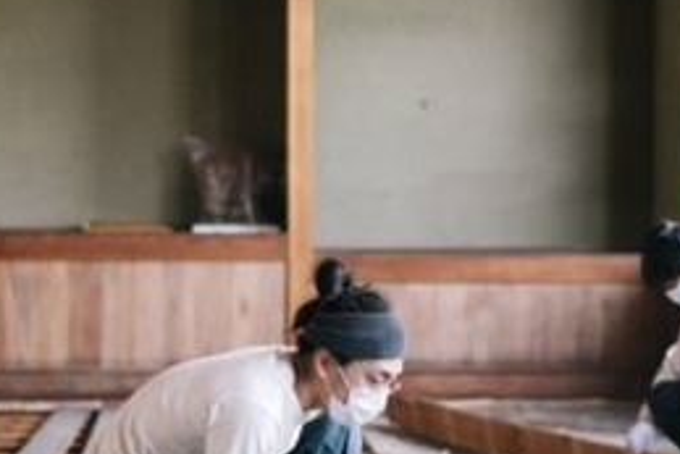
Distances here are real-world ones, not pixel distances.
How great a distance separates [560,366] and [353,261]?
1.09m

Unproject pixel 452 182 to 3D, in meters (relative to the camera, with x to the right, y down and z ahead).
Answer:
(0.58, -0.23, 9.78)

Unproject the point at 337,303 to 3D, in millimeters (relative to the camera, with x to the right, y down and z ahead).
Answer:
(-5, 142, 3542)

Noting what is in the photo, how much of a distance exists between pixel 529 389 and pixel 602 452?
2688 mm

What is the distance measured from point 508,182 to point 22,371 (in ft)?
8.82

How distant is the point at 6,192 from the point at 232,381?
620 centimetres

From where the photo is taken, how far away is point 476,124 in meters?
9.79

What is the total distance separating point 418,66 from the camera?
979 cm

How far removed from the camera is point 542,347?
8.85m

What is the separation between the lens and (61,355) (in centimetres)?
878

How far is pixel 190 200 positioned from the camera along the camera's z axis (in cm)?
967

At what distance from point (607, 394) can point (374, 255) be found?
4.21ft

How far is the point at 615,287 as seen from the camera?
29.1ft

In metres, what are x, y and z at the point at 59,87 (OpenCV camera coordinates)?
(-1.42, -0.70, 9.68)

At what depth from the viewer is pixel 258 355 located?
12.1 feet

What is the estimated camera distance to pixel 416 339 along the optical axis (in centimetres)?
881

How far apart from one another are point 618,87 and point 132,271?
8.97ft

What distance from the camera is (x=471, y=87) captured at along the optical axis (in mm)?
9791
